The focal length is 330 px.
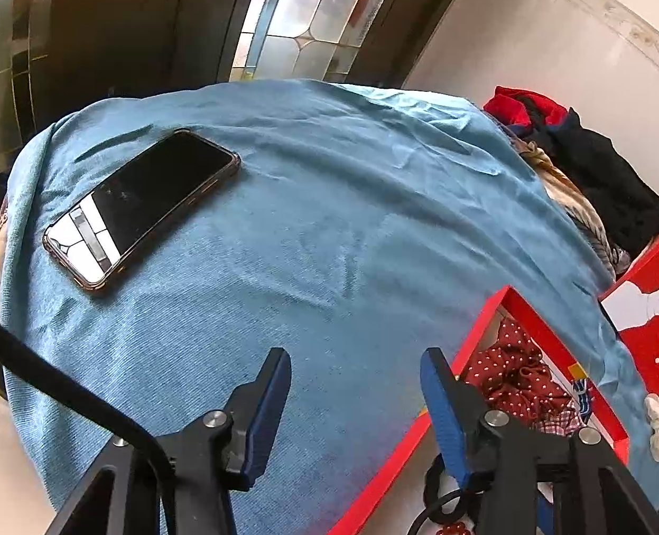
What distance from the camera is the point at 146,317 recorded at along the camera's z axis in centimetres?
16.5

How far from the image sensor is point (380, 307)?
0.747 ft

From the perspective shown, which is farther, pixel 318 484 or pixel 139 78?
pixel 139 78

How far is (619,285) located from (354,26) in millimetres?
853

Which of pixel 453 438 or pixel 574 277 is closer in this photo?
pixel 453 438

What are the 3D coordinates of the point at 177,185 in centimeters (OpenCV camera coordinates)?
(-11.4, -6.1, 21.7)

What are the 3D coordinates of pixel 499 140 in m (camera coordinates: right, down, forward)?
(0.292, -0.225, 0.480)

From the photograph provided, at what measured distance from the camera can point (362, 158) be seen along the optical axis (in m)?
0.329

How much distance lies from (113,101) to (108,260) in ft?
0.751

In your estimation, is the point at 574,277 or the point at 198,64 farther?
the point at 198,64

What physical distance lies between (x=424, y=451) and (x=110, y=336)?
19.7 cm

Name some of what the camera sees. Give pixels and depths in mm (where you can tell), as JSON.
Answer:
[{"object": "blue cloth", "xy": [339, 235], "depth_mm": 253}, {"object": "white cat", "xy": [639, 306]}, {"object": "phone", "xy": [143, 209], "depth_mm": 197}]

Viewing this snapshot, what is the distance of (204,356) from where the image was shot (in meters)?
0.165

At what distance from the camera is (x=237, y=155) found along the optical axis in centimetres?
25.1

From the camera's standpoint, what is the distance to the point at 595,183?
499 millimetres

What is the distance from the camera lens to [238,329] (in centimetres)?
18.1

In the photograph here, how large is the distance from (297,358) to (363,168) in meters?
0.203

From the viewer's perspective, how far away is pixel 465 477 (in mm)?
59
